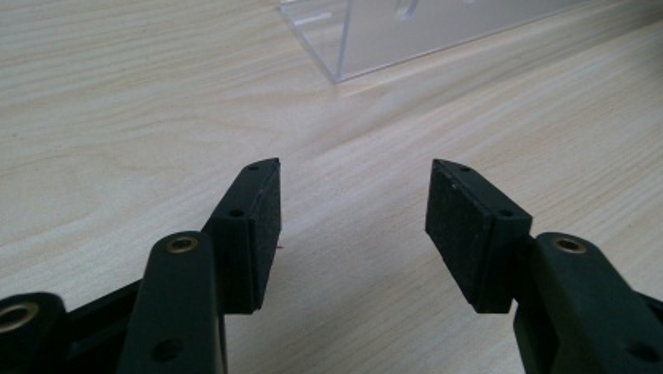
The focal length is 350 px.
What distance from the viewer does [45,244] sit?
0.366 feet

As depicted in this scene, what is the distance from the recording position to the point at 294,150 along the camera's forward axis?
0.465 feet

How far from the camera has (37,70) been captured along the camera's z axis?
14.7cm

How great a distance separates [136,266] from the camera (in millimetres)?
111

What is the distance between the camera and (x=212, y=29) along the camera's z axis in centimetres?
17.3

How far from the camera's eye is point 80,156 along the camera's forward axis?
0.129m

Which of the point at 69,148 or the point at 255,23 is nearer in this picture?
the point at 69,148

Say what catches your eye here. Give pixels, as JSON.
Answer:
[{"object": "clear acrylic stand", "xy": [346, 37]}]

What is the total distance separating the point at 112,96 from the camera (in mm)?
145

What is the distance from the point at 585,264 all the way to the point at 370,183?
3.30 inches

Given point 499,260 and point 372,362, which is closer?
point 499,260

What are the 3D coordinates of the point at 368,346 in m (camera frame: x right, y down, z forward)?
(0.012, 0.050, 0.108)

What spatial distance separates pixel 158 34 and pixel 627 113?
24.0cm

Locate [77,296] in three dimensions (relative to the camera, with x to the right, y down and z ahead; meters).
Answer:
(-0.077, 0.034, 0.105)

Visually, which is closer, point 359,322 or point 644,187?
point 359,322

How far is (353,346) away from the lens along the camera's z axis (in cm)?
10.7

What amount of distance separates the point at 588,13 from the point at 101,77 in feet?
0.931

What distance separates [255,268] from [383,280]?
6.0 cm
